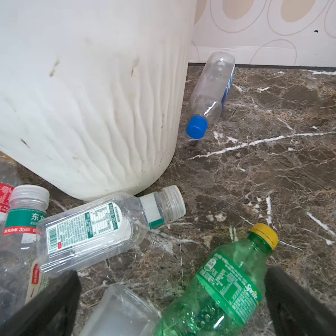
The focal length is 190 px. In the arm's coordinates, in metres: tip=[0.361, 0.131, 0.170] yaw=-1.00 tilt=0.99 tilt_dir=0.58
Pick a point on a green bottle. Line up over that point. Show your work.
Green bottle: pixel (222, 284)
Where the gripper would land: (172, 284)
Offset right in the picture ≈ 0.047 m
Offset up in the picture ≈ -0.001 m
Picture right, in the arm's axes = (cos(yaw), sin(yaw)) = (cos(-1.00), sin(-1.00)) = (0.540, -0.841)
Picture up, in the arm's axes = (-sin(yaw), cos(yaw)) = (0.841, 0.540)
Move = offset right × picture right + offset up × picture up = 0.047 × (0.540, -0.841) + (-0.001) × (0.841, 0.540) = (0.025, -0.040) m
Goal = tip + move = (0.361, 0.131) + (0.025, -0.040) = (0.386, 0.091) m
Length of the move = √(0.025² + (-0.040)²) = 0.047 m
Lined up before the move (within 0.02 m)? 0.047 ≥ 0.02, so no
